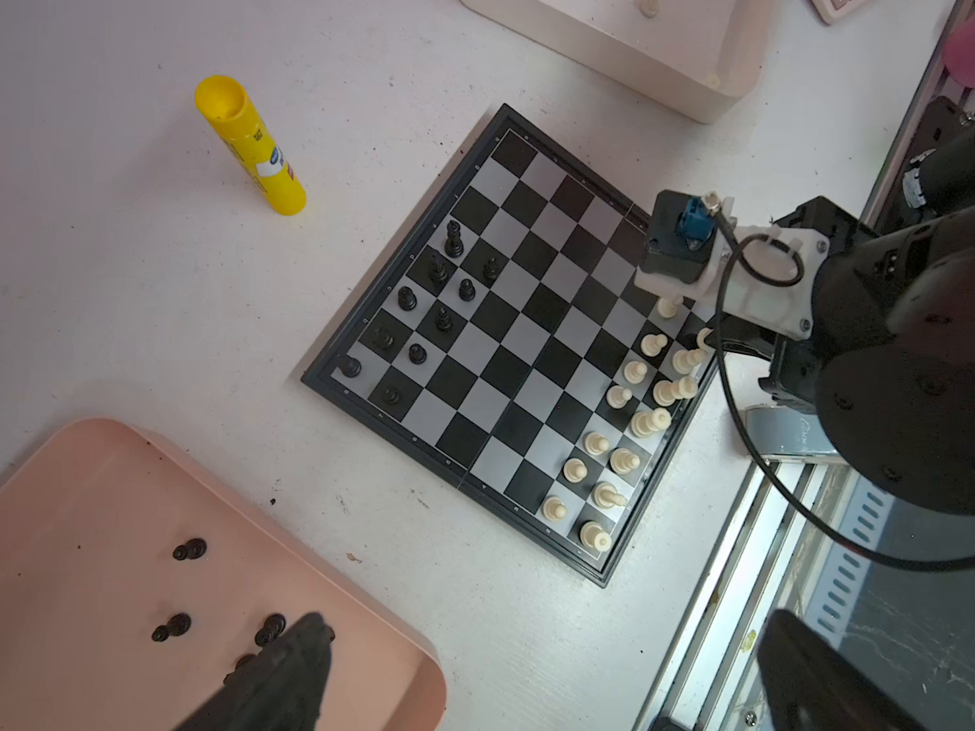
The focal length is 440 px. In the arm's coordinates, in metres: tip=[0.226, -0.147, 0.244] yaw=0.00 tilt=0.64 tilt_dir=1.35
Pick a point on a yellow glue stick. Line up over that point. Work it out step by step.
Yellow glue stick: at (223, 103)
Going straight down, the gripper lands at: (485, 519)
Offset right in the image: about -0.147 m
Offset up in the image: about 0.217 m
Image right, in the arm's axes = (cos(yaw), sin(yaw)) = (cos(0.00), sin(0.00)) = (1.000, 0.000)
Image up, in the arm's axes = (-sin(yaw), cos(yaw)) = (0.000, 1.000)
Move = offset right * image right + offset up * image up = -0.147 * (1.000, 0.000) + 0.217 * (0.000, 1.000) = (-0.147, 0.217) m
Goal = tip + move = (0.226, -0.147) + (-0.147, 0.217) = (0.079, 0.070) m
Distance to move = sqrt((-0.147)^2 + 0.217^2) = 0.262 m
Lined up already (within 0.02 m)? 0.262 >= 0.02, so no
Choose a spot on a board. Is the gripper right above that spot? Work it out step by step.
Board: at (501, 403)
Going straight down, the gripper lands at: (485, 519)
Offset right in the image: about 0.010 m
Offset up in the image: about 0.077 m
Image right, in the arm's axes = (cos(yaw), sin(yaw)) = (cos(0.00), sin(0.00)) = (1.000, 0.000)
Image up, in the arm's axes = (-sin(yaw), cos(yaw)) = (0.000, 1.000)
Move = offset right * image right + offset up * image up = 0.010 * (1.000, 0.000) + 0.077 * (0.000, 1.000) = (0.010, 0.077) m
Goal = tip + move = (0.226, -0.147) + (0.010, 0.077) = (0.236, -0.070) m
Distance to move = sqrt(0.010^2 + 0.077^2) = 0.078 m
Lined up (within 0.02 m)? 0.078 >= 0.02, so no
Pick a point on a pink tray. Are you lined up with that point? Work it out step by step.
Pink tray: at (43, 687)
Going straight down, the gripper lands at: (485, 519)
Offset right in the image: about -0.262 m
Offset up in the image: about -0.084 m
Image right, in the arm's axes = (cos(yaw), sin(yaw)) = (cos(0.00), sin(0.00)) = (1.000, 0.000)
Image up, in the arm's axes = (-sin(yaw), cos(yaw)) = (0.000, 1.000)
Move = offset right * image right + offset up * image up = -0.262 * (1.000, 0.000) + (-0.084) * (0.000, 1.000) = (-0.262, -0.084) m
Goal = tip + move = (0.226, -0.147) + (-0.262, -0.084) = (-0.036, -0.231) m
Distance to move = sqrt((-0.262)^2 + (-0.084)^2) = 0.275 m
Lined up (within 0.02 m)? 0.275 >= 0.02, so no
